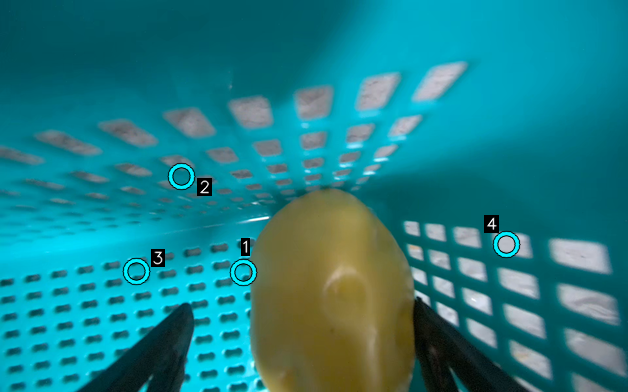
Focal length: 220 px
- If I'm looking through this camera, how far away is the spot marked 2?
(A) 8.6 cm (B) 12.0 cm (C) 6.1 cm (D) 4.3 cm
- C
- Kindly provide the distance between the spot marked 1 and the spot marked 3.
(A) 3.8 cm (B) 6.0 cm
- B
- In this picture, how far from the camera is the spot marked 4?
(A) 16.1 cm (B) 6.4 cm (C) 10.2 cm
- B
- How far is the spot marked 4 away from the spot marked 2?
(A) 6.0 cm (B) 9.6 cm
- B
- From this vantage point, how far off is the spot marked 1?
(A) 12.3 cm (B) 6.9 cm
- A
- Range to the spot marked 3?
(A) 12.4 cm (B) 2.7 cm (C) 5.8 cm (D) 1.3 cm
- A
